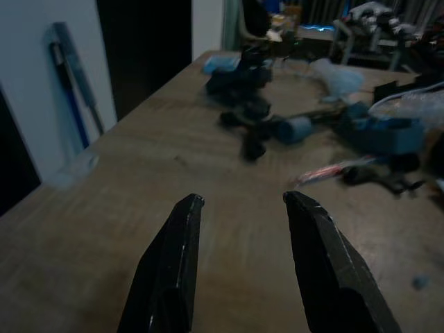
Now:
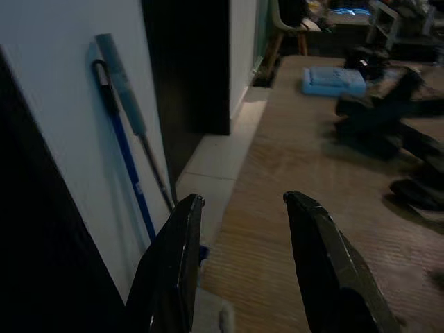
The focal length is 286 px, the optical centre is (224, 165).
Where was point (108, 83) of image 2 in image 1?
[63, 62]
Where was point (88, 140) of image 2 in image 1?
[45, 106]
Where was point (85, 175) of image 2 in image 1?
[41, 134]
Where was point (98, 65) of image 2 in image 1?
[55, 47]
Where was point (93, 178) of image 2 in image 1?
[48, 138]
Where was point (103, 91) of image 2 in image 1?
[59, 69]
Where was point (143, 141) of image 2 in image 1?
[92, 112]
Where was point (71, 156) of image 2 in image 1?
[29, 115]
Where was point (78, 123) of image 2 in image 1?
[36, 91]
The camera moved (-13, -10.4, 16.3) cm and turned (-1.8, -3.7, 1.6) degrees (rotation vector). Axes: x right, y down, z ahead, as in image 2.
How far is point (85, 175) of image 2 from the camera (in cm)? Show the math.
In image 1: (41, 134)
Lens distortion: small
With the camera's turn undone = (41, 134) rotated by (1.8, 3.7, -1.6) degrees = (65, 131)
Shift in y = 131 - 175 = -44 px
Pixels from centre = 131 - 165 = -34 px
Depth = (focal length * move down - pixels from centre * move ahead) / shift = (286 * (-10.4) - (-34) * 16.3) / (-44) = (-2974.4 - (-554.2)) / (-44) = -2420.2 / (-44) = 55.0 cm
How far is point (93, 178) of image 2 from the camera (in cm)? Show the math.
In image 1: (48, 138)
Lens distortion: small
With the camera's turn undone = (48, 138) rotated by (1.8, 3.7, -1.6) degrees = (71, 135)
Shift in y = 135 - 178 = -43 px
Pixels from centre = 135 - 165 = -30 px
Depth = (focal length * move down - pixels from centre * move ahead) / shift = (286 * (-10.4) - (-30) * 16.3) / (-43) = (-2974.4 - (-489)) / (-43) = -2485.4 / (-43) = 57.8 cm
